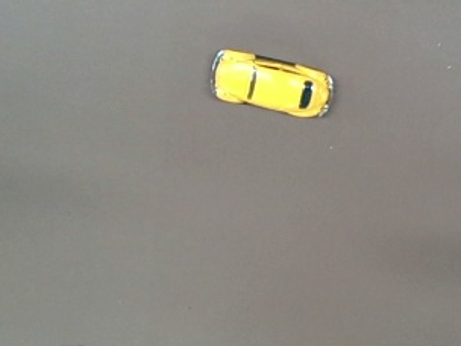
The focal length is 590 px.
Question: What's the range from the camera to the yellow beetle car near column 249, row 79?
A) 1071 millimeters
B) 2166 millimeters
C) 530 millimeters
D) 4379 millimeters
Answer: C

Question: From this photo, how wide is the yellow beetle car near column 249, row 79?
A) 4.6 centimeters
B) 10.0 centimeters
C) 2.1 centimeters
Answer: A

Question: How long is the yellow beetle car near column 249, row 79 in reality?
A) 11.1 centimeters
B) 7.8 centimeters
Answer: A

